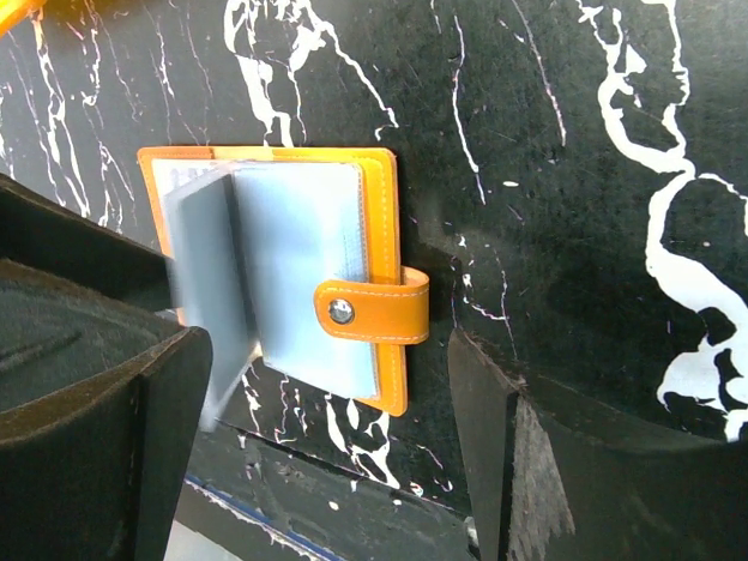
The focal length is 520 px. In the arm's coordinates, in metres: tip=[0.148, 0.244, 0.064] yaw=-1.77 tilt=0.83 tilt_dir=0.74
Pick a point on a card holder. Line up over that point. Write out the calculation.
Card holder: pixel (276, 216)
Where the gripper would land: (396, 299)
Offset right in the picture: about -0.060 m
Offset up in the picture: about 0.016 m
Picture right, in the arm's axes = (cos(yaw), sin(yaw)) = (cos(-1.77), sin(-1.77)) = (-0.198, -0.980)
Picture up, in the arm's axes = (-sin(yaw), cos(yaw)) = (0.980, -0.198)
Move = offset right * picture right + offset up * picture up = -0.060 * (-0.198, -0.980) + 0.016 * (0.980, -0.198) = (0.028, 0.056) m
Target = tip + move = (0.148, 0.244) + (0.028, 0.056) = (0.176, 0.300) m
Length of the move = sqrt(0.028^2 + 0.056^2) = 0.063 m
Already lined up (within 0.02 m)? 0.063 >= 0.02, so no
